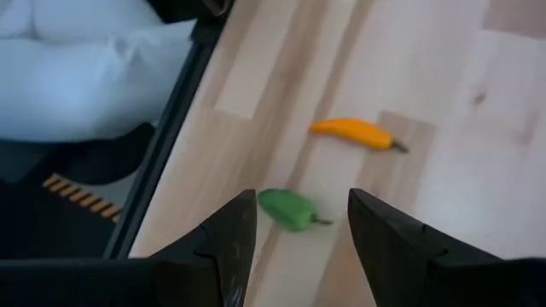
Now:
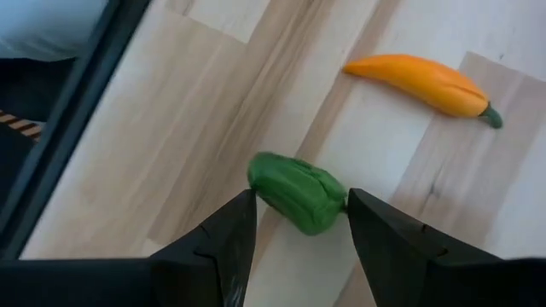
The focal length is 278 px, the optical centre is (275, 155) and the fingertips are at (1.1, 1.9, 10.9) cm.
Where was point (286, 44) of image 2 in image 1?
[274, 119]
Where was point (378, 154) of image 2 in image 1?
[336, 179]
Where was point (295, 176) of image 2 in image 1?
[285, 200]
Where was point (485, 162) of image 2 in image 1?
[402, 174]
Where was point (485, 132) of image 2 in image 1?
[399, 156]
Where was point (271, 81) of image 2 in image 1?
[267, 143]
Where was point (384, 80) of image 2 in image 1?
[334, 134]
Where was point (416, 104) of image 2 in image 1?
[355, 146]
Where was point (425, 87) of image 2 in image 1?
[355, 136]
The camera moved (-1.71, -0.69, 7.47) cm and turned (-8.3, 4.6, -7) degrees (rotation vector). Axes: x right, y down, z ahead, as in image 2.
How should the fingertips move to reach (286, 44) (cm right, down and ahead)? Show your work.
Same point in image 1: (274, 119)
Lens distortion: small
Corrected for the turn = (274, 119) rotated by (8.3, -4.6, 7) degrees = (258, 76)
Shift in y = 76 − 44 = 32 px
Pixels from centre = 76 − 155 = -79 px
Depth = (focal length × move down − pixels from centre × move ahead) ÷ shift = (278 × (-0.69) − (-79) × 7.47) ÷ 32 = (-191.82 − (-590.13)) ÷ 32 = 398.31 ÷ 32 = 12.4 cm
Right of the camera = (x − centre x) × depth ÷ focal length = (286 − 275) × 12.4 ÷ 278 = 0.5 cm
Down from the camera = (y − centre y) × depth ÷ focal length = (44 − 155) × 12.4 ÷ 278 = -5.0 cm
From the fingertips = (right, down, depth) − fingertips = (0.5, -5.0, 12.4) − (1.1, 1.9, 10.9) = (-0.6, -6.9, 1.5) cm
Is that point where the fingertips would close? no
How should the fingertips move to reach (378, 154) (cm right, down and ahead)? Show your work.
Same point in image 1: (336, 179)
Lens distortion: small
Corrected for the turn = (336, 179) rotated by (8.3, -4.6, 7) degrees = (312, 144)
Shift in x = 312 − 378 = -66 px
Pixels from centre = 312 − 275 = 37 px
Depth = (focal length × move right − pixels from centre × move ahead) ÷ shift = (278 × (-1.71) − 37 × 7.47) ÷ (-66) = (-475.38 − 276.39) ÷ (-66) = -751.77 ÷ (-66) = 11.4 cm
Right of the camera = (x − centre x) × depth ÷ focal length = (378 − 275) × 11.4 ÷ 278 = 4.2 cm
Down from the camera = (y − centre y) × depth ÷ focal length = (154 − 155) × 11.4 ÷ 278 = 0.0 cm
From the fingertips = (right, down, depth) − fingertips = (4.2, 0.0, 11.4) − (1.1, 1.9, 10.9) = (3.1, -1.9, 0.5) cm
Is that point where the fingertips would close? maybe
